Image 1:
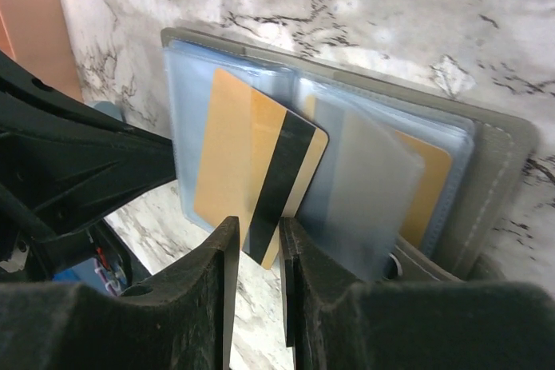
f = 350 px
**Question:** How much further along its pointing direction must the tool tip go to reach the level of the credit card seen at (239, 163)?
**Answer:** 2.4 cm

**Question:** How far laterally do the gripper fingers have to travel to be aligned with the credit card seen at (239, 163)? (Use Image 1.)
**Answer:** 1.0 cm to the left

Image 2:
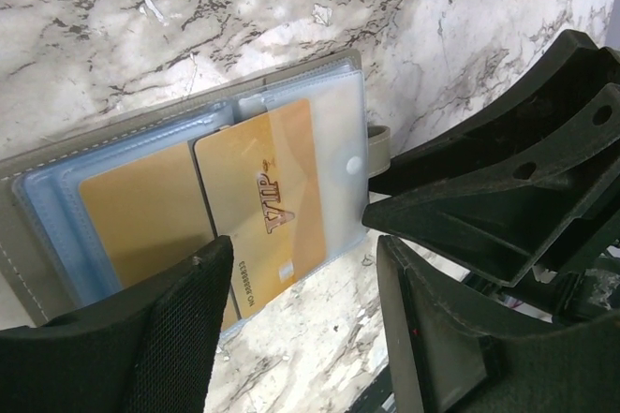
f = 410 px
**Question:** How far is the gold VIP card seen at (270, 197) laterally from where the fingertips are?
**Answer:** 1.5 cm to the left

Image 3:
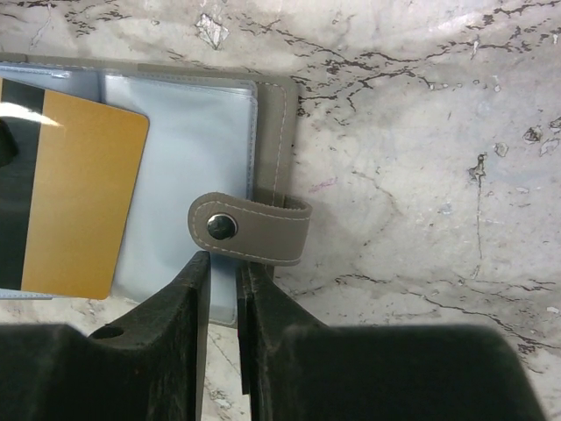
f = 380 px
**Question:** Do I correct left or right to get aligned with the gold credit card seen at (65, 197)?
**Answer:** left

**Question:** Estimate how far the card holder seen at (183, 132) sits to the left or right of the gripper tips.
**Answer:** 1.4 cm to the left

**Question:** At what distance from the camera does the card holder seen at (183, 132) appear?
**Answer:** 13.8 cm

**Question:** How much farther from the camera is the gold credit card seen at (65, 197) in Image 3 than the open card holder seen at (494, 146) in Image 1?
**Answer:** 5.4 cm

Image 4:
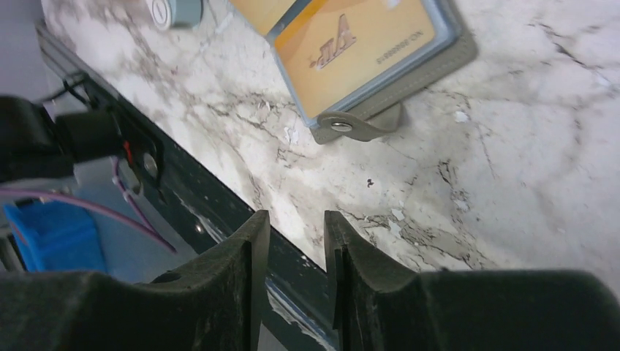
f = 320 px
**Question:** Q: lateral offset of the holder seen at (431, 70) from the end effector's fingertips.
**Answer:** 6.3 cm to the right

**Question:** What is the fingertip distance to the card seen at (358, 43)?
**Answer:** 9.1 cm

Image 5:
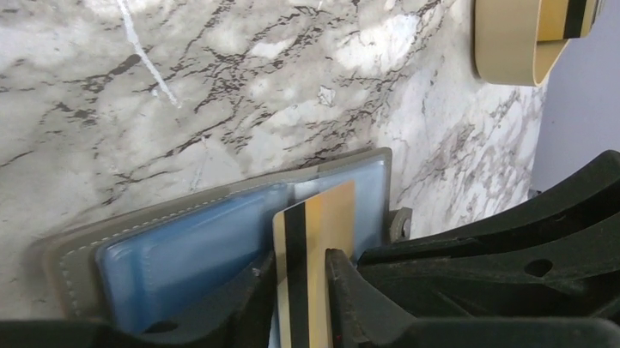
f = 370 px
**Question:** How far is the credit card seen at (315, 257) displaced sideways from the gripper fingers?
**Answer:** 0.6 cm to the right

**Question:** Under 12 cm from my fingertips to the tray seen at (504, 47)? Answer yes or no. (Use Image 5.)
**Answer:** no

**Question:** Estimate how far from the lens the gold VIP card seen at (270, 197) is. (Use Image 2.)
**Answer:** 16.7 cm

